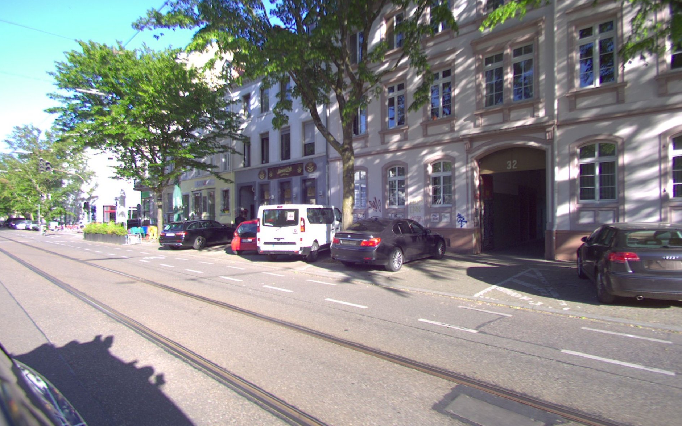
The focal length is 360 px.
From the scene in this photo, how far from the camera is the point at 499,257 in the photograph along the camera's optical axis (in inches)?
526

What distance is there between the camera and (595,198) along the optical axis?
1179 cm

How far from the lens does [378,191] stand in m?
17.0

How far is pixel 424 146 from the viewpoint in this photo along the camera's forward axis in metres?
15.3

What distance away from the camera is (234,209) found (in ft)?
84.0

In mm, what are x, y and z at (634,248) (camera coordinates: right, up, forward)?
(4813, -572, 6007)

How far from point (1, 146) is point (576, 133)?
59415 mm

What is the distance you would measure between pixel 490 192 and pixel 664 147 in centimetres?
561

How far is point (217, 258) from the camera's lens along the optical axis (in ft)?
49.0

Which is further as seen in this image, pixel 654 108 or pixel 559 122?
pixel 559 122

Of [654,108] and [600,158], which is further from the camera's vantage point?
[600,158]

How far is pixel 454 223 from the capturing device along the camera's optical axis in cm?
1449

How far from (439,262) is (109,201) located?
49862 mm

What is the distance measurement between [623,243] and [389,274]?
5.33 metres

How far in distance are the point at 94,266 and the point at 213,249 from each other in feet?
25.0

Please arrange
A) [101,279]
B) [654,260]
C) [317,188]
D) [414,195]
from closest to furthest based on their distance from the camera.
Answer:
[654,260], [101,279], [414,195], [317,188]

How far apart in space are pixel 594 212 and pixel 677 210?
1.91 m

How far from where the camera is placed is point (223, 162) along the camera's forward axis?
1063 inches

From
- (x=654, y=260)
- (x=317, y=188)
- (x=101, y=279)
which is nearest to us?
(x=654, y=260)

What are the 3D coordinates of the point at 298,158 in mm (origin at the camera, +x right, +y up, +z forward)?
(-2424, 3060, 20849)

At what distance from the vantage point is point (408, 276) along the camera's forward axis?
9.82 meters

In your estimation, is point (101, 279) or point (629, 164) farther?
point (629, 164)

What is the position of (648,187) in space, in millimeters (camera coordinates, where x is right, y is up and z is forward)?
(8844, 715, 10528)
